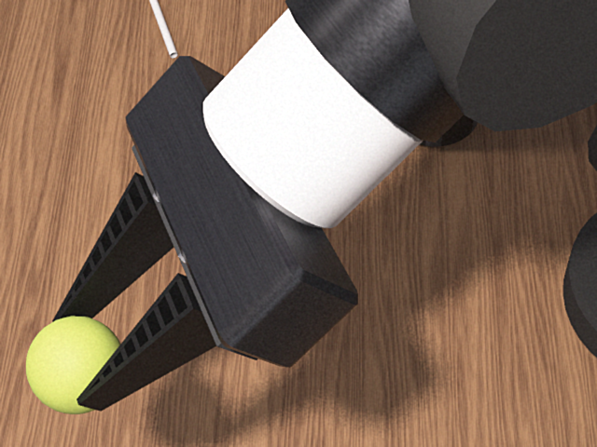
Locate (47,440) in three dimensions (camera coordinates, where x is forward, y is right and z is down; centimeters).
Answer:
(69.9, -15.5, 13.4)

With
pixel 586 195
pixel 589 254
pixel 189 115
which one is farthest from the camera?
pixel 586 195

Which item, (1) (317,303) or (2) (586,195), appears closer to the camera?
(1) (317,303)

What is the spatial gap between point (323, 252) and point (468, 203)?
15.47 inches

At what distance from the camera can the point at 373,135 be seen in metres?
0.387

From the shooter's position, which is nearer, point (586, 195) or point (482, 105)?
point (482, 105)

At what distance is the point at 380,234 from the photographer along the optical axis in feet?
2.521

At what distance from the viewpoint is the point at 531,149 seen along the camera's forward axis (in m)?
0.800

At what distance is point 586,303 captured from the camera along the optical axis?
0.693 meters

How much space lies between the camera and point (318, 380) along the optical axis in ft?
2.337

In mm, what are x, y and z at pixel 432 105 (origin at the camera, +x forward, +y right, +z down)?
(383, 45, -40)

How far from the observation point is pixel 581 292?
697 millimetres

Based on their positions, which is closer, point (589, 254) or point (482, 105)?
point (482, 105)

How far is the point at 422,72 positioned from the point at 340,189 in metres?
0.052

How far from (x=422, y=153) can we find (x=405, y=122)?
0.423 m

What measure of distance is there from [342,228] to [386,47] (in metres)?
0.407

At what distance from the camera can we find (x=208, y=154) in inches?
16.58

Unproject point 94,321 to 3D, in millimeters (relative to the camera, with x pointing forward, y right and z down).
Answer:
(460, -83, 40)

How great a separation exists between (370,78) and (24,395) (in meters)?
0.426

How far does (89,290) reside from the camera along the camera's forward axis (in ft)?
1.526

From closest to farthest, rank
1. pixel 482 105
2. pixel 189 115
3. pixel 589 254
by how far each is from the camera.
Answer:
pixel 482 105 → pixel 189 115 → pixel 589 254

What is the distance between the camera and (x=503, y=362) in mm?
712

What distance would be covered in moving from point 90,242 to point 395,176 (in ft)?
0.706
